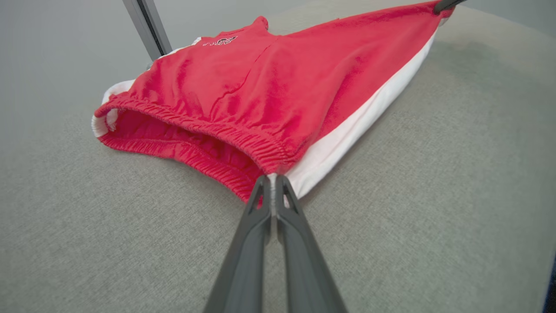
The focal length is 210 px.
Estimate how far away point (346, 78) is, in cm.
19.3
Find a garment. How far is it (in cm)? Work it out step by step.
Location: (255, 104)
Edges: (92, 123), (396, 96)
Apparent span = √((396 − 92)² + (123 − 96)²) = 305 px
True span ≈ 26.9 cm
Distance = focal length × true span / apparent span = 210 × 26.9 / 305 = 18.5 cm
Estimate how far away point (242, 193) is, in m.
0.144
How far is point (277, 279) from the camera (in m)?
0.125
